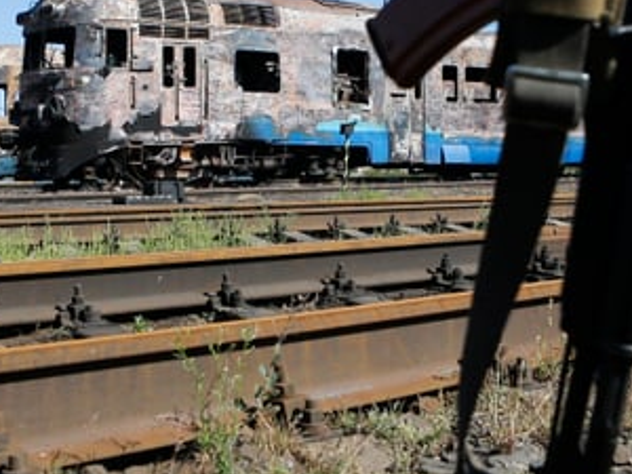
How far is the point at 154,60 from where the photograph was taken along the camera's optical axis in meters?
20.8

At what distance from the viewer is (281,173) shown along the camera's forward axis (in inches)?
894

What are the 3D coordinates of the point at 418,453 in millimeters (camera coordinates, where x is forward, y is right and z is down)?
(3452, 312, 662)

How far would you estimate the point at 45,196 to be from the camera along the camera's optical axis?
1428 centimetres

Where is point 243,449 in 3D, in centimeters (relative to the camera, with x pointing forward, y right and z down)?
(337, -21, 63)

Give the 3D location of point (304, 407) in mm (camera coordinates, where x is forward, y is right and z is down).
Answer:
(3620, -36, 541)

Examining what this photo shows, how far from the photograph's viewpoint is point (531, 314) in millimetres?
4841

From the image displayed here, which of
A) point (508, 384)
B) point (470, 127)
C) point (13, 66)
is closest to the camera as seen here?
point (508, 384)

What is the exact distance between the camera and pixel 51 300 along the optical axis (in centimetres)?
531

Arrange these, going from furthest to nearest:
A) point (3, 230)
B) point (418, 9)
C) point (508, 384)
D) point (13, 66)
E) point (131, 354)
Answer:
point (13, 66)
point (3, 230)
point (508, 384)
point (131, 354)
point (418, 9)

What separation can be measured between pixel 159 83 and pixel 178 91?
0.39 m

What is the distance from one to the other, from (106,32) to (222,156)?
125 inches

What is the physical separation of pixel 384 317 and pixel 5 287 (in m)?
1.92

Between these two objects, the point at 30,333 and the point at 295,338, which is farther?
the point at 30,333

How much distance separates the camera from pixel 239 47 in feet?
70.4

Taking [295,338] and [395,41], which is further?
[295,338]

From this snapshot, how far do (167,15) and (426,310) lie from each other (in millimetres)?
17523

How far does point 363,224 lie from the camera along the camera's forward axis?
9.80 m

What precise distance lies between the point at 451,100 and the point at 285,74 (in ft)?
14.1

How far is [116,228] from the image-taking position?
8363mm

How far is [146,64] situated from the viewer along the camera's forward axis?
20674 mm

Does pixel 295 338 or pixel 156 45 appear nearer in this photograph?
pixel 295 338

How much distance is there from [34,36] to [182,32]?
104 inches
